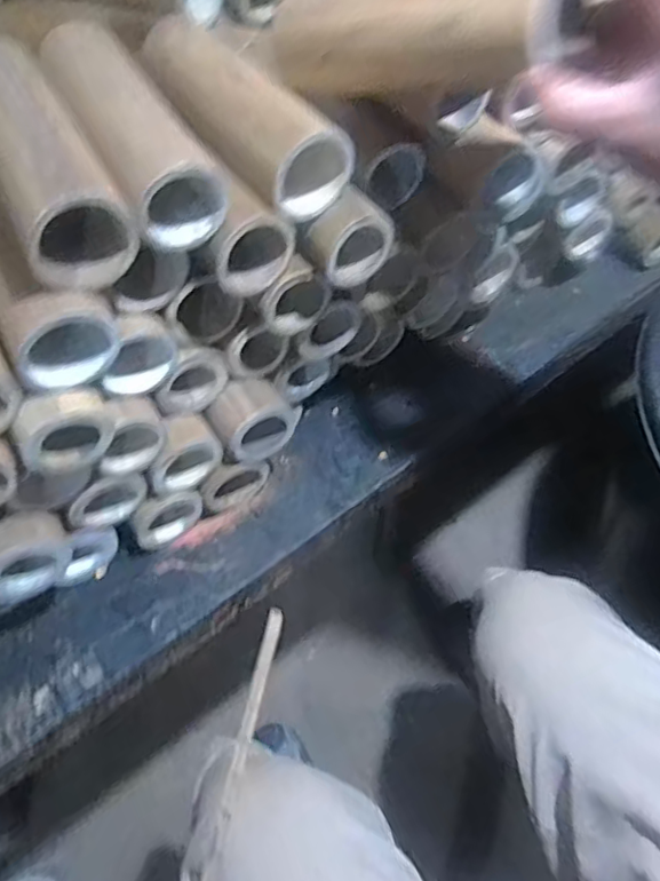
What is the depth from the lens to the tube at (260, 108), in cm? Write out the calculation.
Edge pixels: (145, 40), (340, 195)
True size across the view ~ 15.7 cm
Size in the image = sqrt((340 - 145)**2 + (195 - 40)**2) = 249 px
Focal length ~ 680 px
Distance from the camera = focal length * true size / size in the image = 680 * 15.7 / 249 = 42.9 cm
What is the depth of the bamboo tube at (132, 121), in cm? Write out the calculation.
Edge pixels: (73, 20), (205, 242)
True size across the view ~ 15.8 cm
Size in the image = sqrt((205 - 73)**2 + (242 - 20)**2) = 258 px
Distance from the camera = focal length * true size / size in the image = 680 * 15.8 / 258 = 41.6 cm
